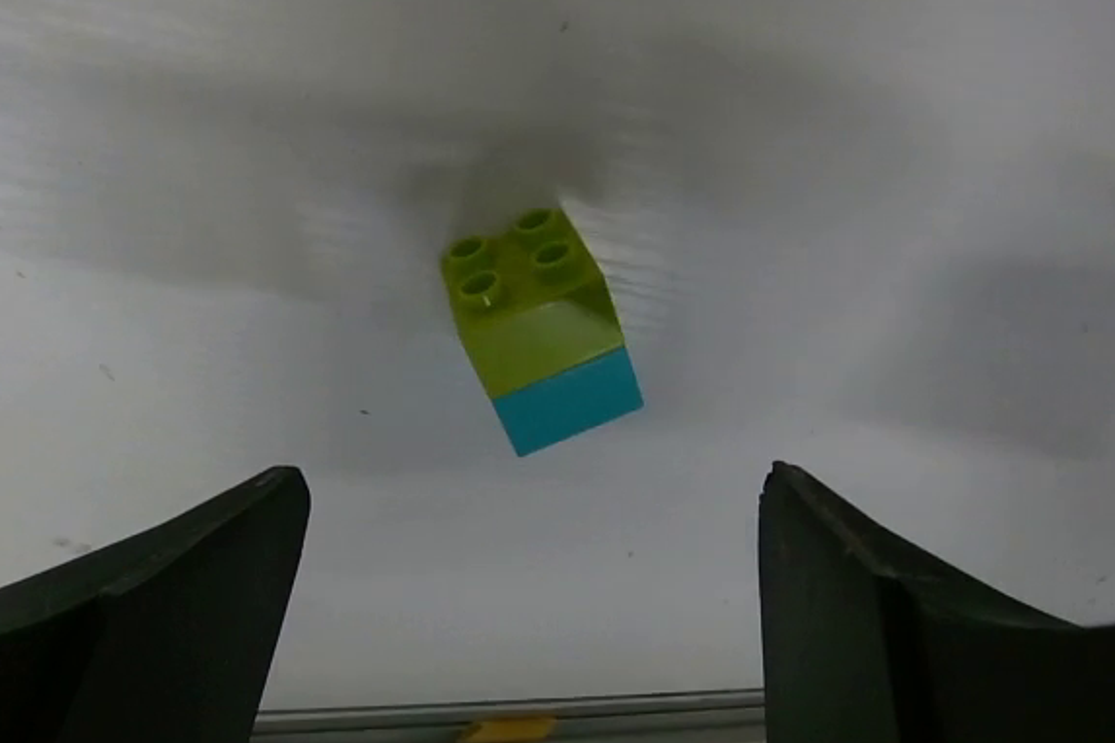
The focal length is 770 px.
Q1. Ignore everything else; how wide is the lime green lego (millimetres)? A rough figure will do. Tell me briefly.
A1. 30mm wide.

